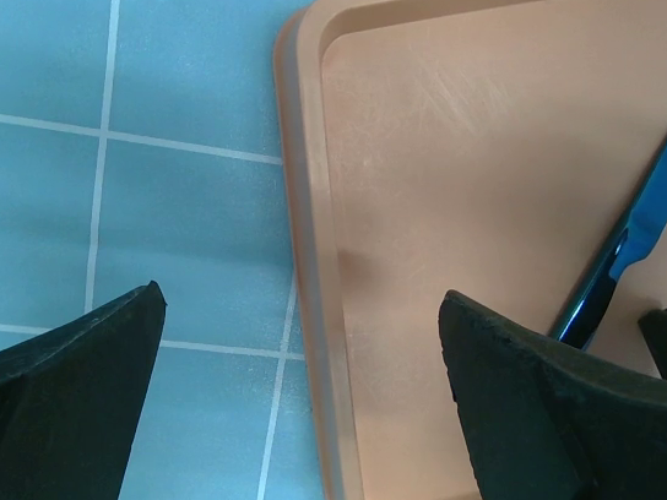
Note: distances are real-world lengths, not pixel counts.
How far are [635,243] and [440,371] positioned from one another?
9.8cm

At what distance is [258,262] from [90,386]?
0.334 feet

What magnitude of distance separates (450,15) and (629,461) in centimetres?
16.1

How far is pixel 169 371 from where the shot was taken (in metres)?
0.199

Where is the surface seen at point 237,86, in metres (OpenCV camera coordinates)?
(-0.037, -0.063, 0.180)

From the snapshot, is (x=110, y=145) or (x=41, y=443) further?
(x=110, y=145)

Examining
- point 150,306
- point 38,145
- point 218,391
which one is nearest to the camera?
point 150,306

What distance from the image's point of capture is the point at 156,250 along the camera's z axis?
0.187 m

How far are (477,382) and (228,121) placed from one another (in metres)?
0.128

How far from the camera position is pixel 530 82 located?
0.617ft

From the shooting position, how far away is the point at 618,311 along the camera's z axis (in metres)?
0.214

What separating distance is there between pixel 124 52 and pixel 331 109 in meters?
0.080

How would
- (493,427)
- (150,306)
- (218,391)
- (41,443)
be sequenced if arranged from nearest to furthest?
(41,443) → (493,427) → (150,306) → (218,391)

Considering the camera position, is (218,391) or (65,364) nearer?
(65,364)

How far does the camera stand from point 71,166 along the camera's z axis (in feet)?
0.574

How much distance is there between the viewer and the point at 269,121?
0.185 metres

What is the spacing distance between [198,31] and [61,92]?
55mm

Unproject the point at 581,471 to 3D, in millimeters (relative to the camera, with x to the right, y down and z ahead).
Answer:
(38, 34, 76)

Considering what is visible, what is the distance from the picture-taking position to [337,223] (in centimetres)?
18.4

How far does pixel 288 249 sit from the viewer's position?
0.197 metres

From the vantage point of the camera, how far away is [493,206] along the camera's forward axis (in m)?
0.195

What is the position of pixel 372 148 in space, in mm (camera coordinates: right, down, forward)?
(14, -38, 181)

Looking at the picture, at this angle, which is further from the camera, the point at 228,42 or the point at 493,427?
the point at 228,42
